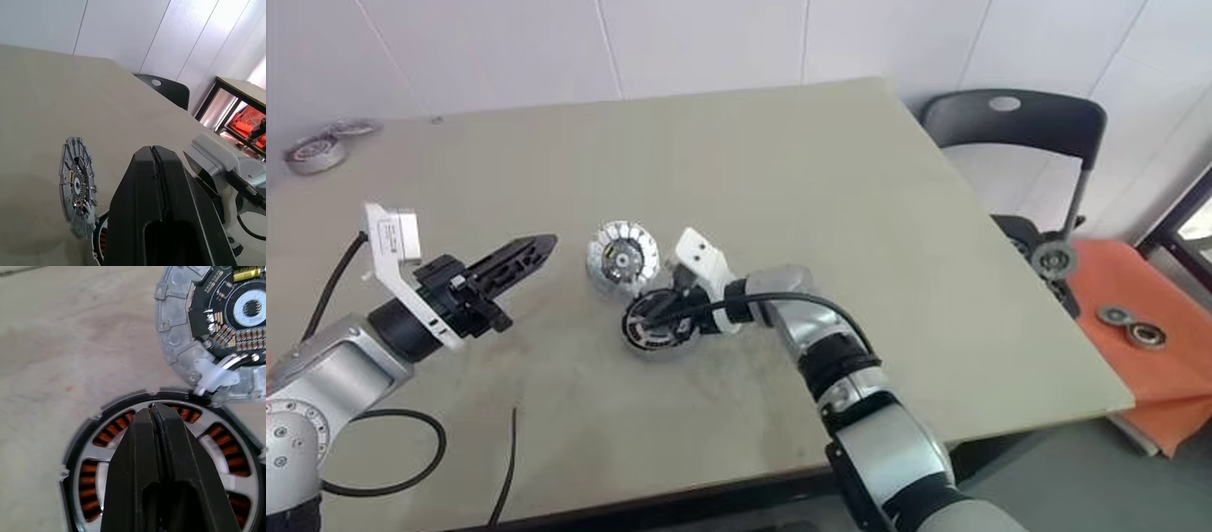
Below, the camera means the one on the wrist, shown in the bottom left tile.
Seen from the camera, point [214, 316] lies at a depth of 4.1 inches.
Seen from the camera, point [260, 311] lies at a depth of 3.8 inches.
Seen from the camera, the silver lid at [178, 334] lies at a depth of 4.5 inches.
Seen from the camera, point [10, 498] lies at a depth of 4.9 inches.
